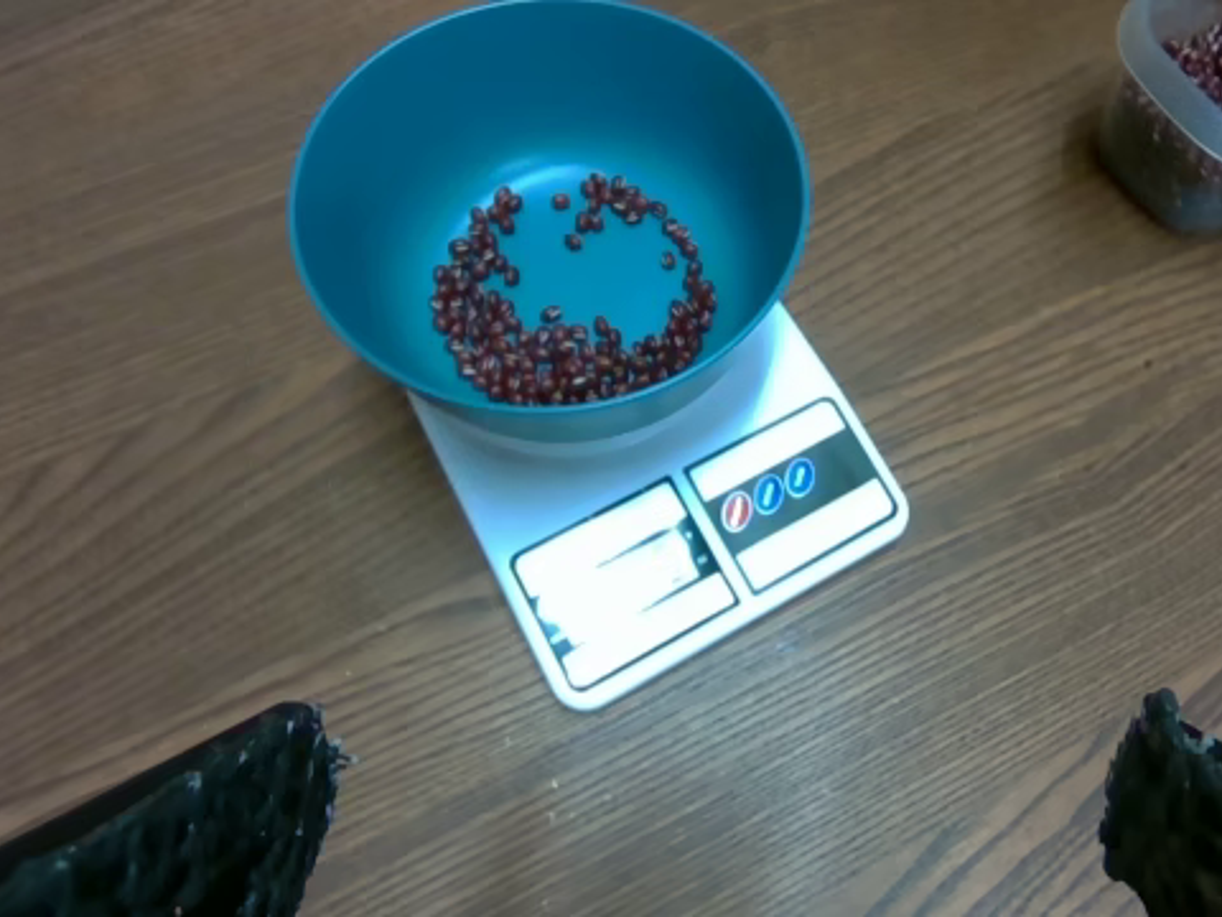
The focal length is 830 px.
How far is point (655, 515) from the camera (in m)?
0.313
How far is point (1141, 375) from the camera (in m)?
0.374
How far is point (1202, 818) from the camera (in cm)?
8.2
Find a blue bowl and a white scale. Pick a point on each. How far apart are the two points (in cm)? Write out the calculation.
Blue bowl: at (533, 92), depth ≈ 32.3 cm
White scale: at (663, 531), depth ≈ 31.2 cm
Gap in the image plane ≈ 17.9 cm
Depth gap = 32.3 - 31.2 = 1.1 cm
Distance = sqrt(gap in the image plane^2 + depth gap^2) = sqrt(17.9^2 + 1.1^2) = 17.9 cm
